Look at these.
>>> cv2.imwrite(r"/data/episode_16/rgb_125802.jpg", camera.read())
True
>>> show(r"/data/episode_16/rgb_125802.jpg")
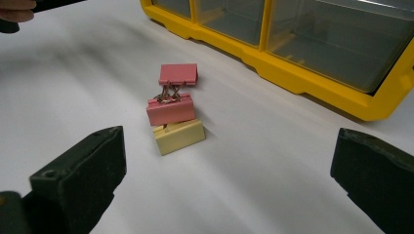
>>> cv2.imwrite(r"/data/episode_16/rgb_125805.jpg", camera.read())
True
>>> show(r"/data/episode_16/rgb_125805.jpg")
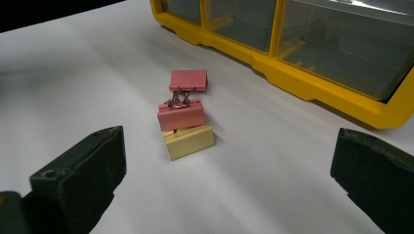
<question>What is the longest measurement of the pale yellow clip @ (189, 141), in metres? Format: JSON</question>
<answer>{"estimate_m": 0.042}</answer>
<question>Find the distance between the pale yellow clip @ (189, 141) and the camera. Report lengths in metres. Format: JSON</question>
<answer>{"estimate_m": 0.182}</answer>
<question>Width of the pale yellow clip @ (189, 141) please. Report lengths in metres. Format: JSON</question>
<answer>{"estimate_m": 0.022}</answer>
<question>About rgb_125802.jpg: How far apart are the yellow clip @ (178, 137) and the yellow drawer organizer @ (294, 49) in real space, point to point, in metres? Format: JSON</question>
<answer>{"estimate_m": 0.146}</answer>
